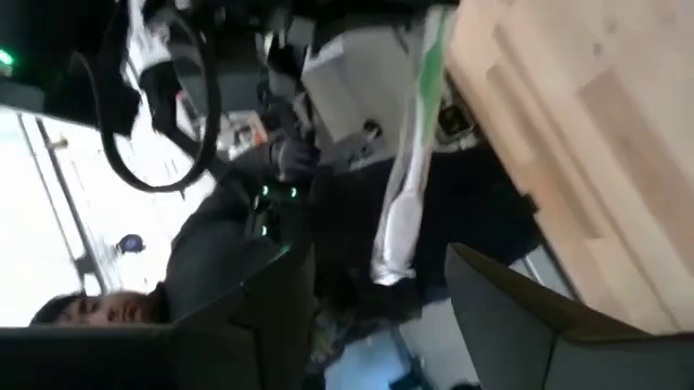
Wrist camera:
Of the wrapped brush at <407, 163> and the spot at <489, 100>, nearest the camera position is the wrapped brush at <407, 163>.
